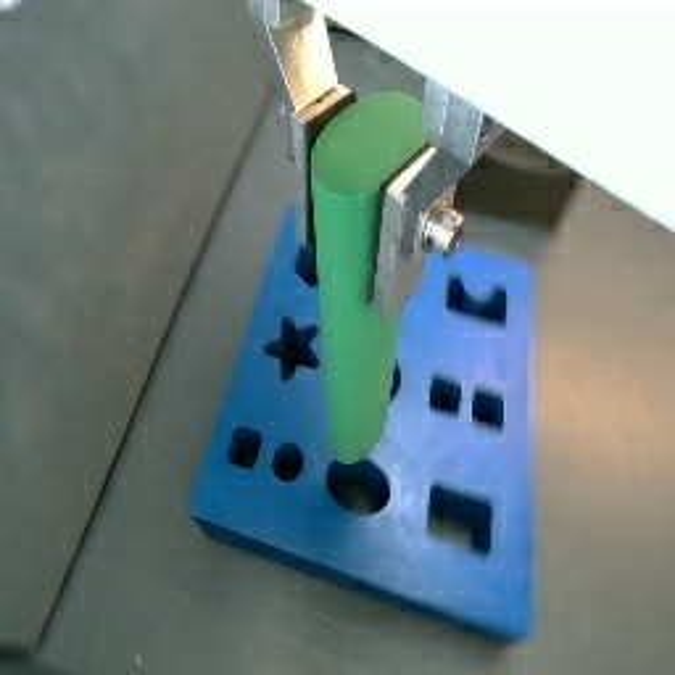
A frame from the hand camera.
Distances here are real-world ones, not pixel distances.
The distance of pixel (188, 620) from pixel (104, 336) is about 19 cm.
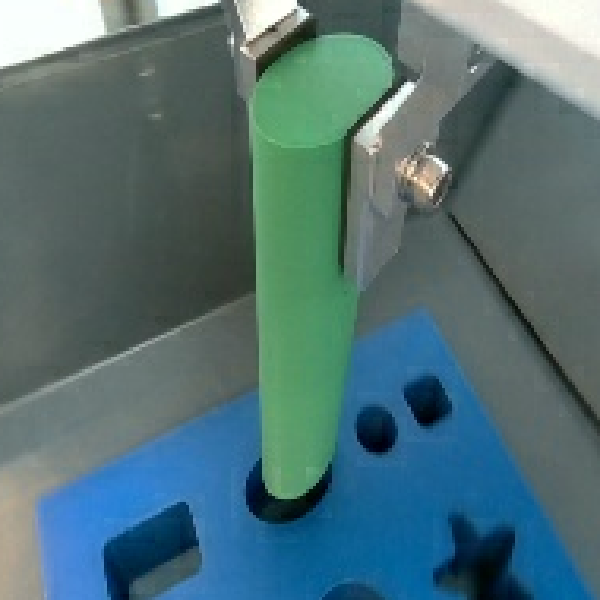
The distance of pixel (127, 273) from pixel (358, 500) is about 19 cm.
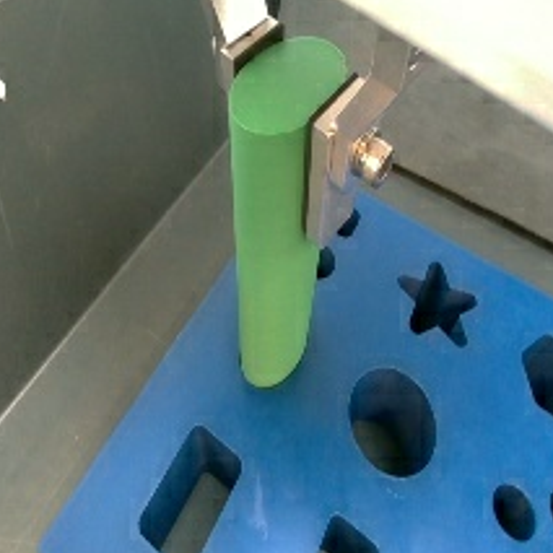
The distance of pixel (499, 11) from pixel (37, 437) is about 27 cm.
